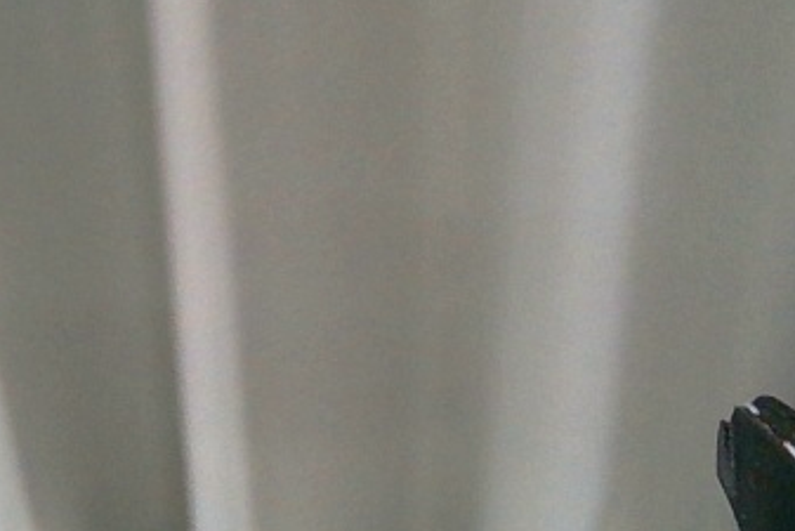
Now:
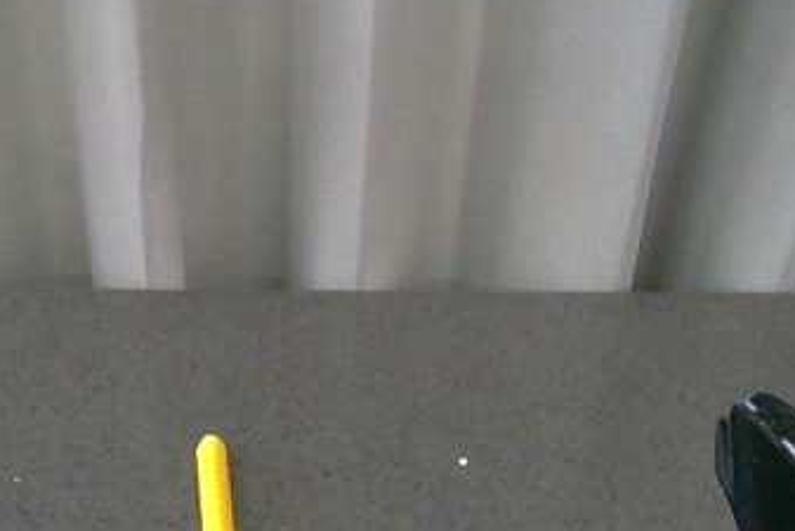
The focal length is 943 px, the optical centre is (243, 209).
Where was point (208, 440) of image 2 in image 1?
out of view
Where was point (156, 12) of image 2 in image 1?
[644, 372]
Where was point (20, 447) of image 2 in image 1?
out of view
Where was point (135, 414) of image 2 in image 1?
out of view
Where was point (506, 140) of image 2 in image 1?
out of view
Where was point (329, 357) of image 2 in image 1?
out of view
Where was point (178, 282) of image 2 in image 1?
out of view
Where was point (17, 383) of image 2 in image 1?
out of view
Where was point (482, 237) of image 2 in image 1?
out of view
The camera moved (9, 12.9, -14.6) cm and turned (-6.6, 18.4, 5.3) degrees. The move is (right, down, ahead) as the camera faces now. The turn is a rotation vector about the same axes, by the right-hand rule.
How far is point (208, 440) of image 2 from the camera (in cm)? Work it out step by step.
In image 1: out of view, so can't triangulate
Estimated depth ~ 50.5 cm
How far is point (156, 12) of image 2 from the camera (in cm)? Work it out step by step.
In image 1: (644, 372)
Lens distortion: small
Without the rotation = (644, 372) rotated by (6.6, -18.4, -5.3) degrees = (324, 232)
Shift in y = 232 - 12 = 220 px
Pixels from centre = 232 - 209 = 23 px
Depth = (focal length * move down - pixels from centre * move ahead) / shift = (943 * 12.9 - 23 * (-14.6)) / 220 = (12164.7 - (-335.8)) / 220 = 12500.5 / 220 = 56.8 cm
